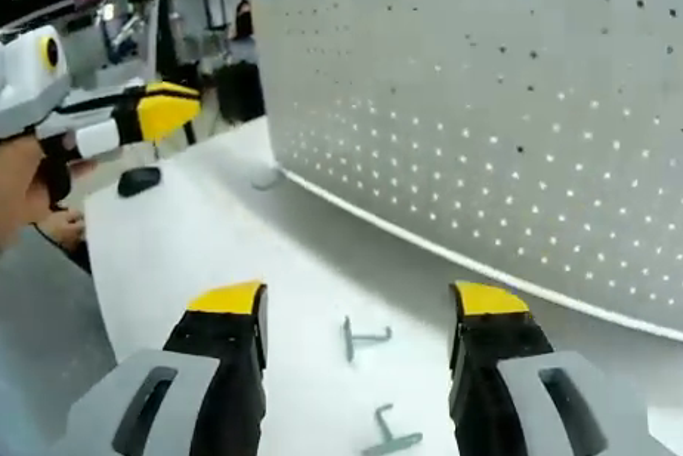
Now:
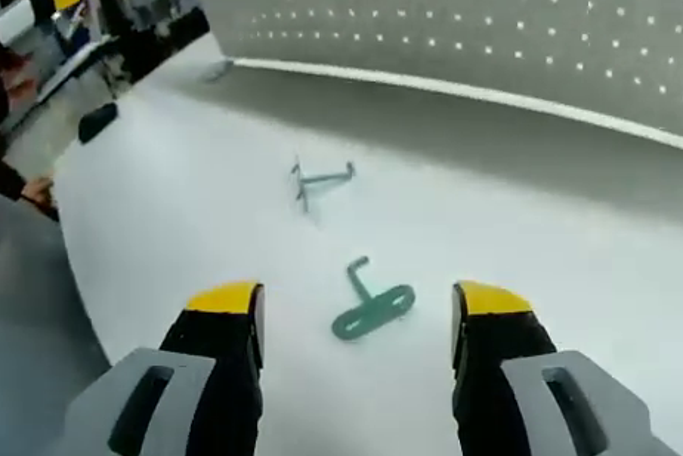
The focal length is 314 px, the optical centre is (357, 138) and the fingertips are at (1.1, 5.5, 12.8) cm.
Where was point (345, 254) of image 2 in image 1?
[374, 400]
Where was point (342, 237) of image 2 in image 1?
[373, 386]
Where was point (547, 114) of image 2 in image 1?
[539, 298]
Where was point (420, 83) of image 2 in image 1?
[442, 249]
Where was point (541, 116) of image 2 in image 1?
[535, 298]
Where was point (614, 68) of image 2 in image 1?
[606, 253]
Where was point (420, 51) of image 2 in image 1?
[446, 214]
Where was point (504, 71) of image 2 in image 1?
[511, 248]
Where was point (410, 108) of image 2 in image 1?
[436, 276]
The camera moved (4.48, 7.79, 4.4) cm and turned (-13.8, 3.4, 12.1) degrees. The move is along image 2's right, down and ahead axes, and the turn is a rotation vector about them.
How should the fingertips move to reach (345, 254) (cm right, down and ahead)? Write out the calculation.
Match in image 1: (374, 400)
Lens distortion: too large to triangulate
Depth by eye ≈ 17.7 cm
Right of the camera ≈ -0.7 cm
Down from the camera ≈ 6.9 cm
Offset = (right, down, depth) - fingertips = (-0.7, 6.9, 17.7) - (1.1, 5.5, 12.8) = (-1.8, 1.4, 4.9) cm
Is that point where the fingertips would close? no
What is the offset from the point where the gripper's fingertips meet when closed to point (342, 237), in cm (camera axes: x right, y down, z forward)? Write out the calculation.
Match in image 1: (373, 386)
Lens distortion: too large to triangulate
Depth by eye ≈ 18.6 cm
Right of the camera ≈ -0.9 cm
Down from the camera ≈ 6.1 cm
Offset = (right, down, depth) - fingertips = (-0.9, 6.1, 18.6) - (1.1, 5.5, 12.8) = (-2.0, 0.6, 5.8) cm
Is that point where the fingertips would close? no
